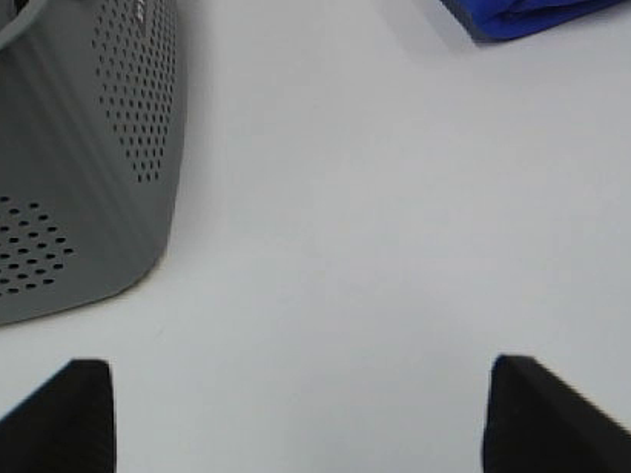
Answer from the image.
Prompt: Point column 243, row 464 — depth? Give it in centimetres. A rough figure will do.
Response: 39 centimetres

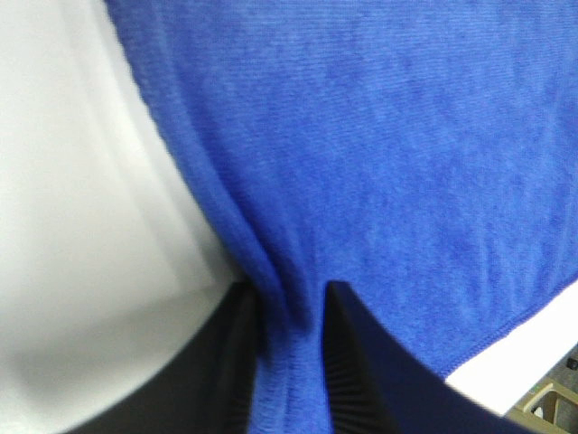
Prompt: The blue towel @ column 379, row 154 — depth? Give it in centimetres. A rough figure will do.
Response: 14 centimetres

